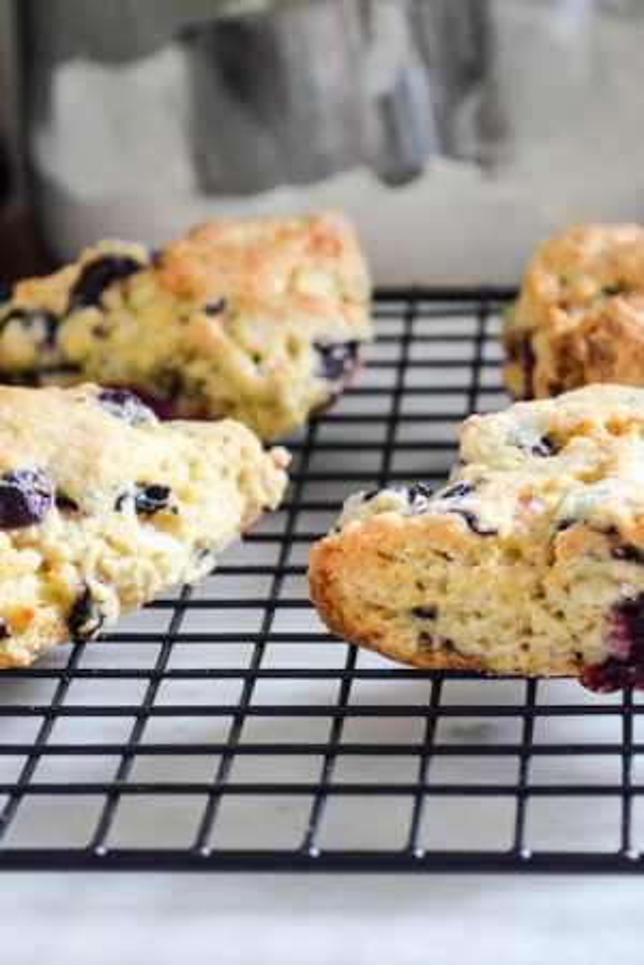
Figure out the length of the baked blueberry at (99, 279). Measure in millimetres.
15 mm.

